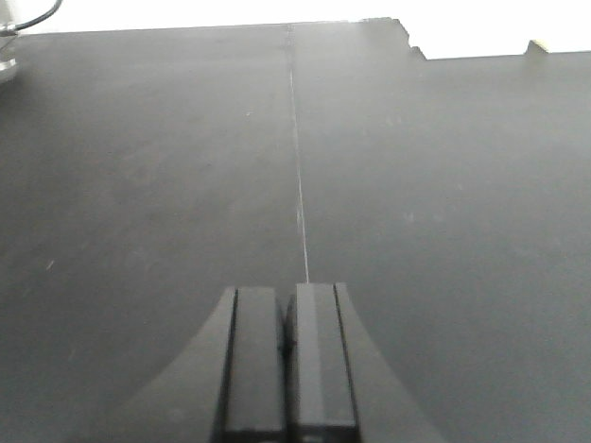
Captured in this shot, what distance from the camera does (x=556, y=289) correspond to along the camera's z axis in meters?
0.30

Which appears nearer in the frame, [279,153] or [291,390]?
[291,390]

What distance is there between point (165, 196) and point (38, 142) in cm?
18.4

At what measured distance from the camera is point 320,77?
57.6 centimetres

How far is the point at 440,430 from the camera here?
0.23 m

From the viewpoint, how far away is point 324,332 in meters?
0.09

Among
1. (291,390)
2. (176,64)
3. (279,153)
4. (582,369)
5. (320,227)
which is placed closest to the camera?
(291,390)

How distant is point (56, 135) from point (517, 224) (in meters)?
0.44

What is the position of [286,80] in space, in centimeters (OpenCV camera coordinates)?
(-1.2, -17.6, 57.4)

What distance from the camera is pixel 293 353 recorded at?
0.09 meters

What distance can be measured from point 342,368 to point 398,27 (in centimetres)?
73.4

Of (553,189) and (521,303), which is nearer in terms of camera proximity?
(521,303)

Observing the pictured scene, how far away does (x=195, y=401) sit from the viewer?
0.07 m

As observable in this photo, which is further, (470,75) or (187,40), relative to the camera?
(187,40)

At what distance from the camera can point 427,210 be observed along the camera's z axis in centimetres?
36.4

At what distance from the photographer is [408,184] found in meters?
0.39

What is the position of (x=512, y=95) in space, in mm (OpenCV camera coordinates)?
(239, -139, 515)

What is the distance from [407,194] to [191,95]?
0.30 metres

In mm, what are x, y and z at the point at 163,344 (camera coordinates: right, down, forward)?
(-76, 71, 271)

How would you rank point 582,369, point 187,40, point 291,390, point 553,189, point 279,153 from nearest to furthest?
point 291,390
point 582,369
point 553,189
point 279,153
point 187,40

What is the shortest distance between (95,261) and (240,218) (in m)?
0.11

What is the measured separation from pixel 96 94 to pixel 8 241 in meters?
0.27

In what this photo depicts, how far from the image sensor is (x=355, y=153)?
432 millimetres
